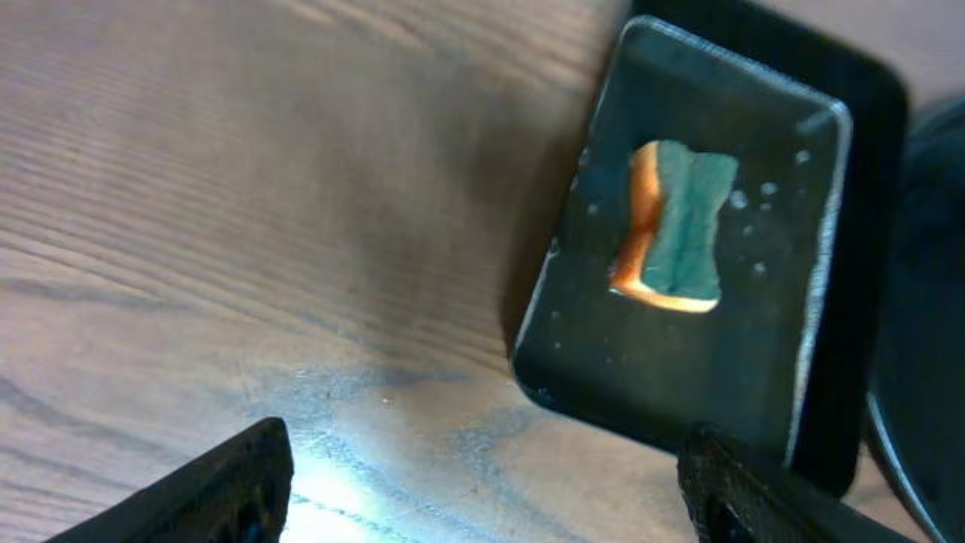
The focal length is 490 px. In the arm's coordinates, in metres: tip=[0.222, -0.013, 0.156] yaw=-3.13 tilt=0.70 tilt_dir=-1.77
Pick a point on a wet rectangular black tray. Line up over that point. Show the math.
Wet rectangular black tray: pixel (769, 97)
Spot straight below the gripper: (427, 406)
Gap right in the picture ~ 0.219 m
Gap up in the picture ~ 0.200 m
Picture right, in the arm's axes = (cos(yaw), sin(yaw)) = (cos(-3.13), sin(-3.13)) = (-1.000, -0.012)
Picture up, in the arm's axes = (-sin(yaw), cos(yaw)) = (0.012, -1.000)
Move = gap right * picture right + gap up * picture up = 0.219 * (-1.000, -0.012) + 0.200 * (0.012, -1.000) = (-0.217, -0.203) m
New position = tip + move = (0.222, -0.013) + (-0.217, -0.203) = (0.005, -0.216) m
Length of the move = sqrt((-0.217)**2 + (-0.203)**2) = 0.297 m
Lined up before the move (within 0.02 m)? 0.297 >= 0.02, so no
